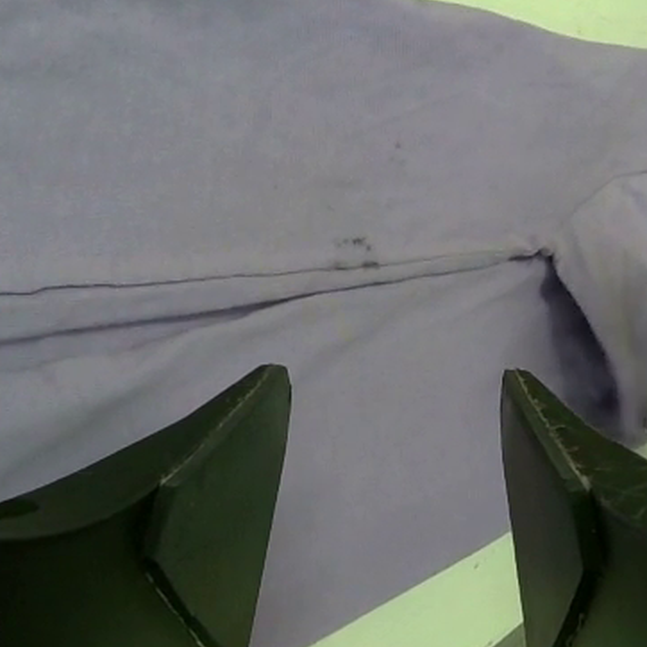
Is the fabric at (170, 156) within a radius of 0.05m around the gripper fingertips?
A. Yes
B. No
B
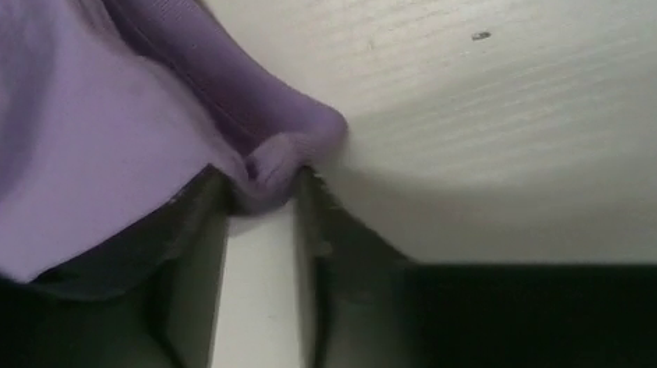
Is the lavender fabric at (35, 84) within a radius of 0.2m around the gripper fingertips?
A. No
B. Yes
B
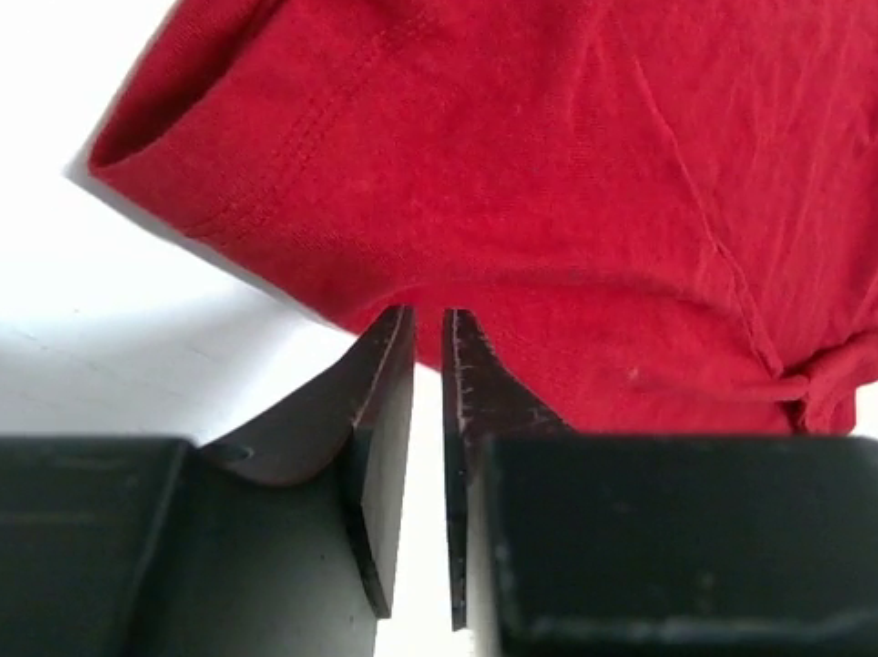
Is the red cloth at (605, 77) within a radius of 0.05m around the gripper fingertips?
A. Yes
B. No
B
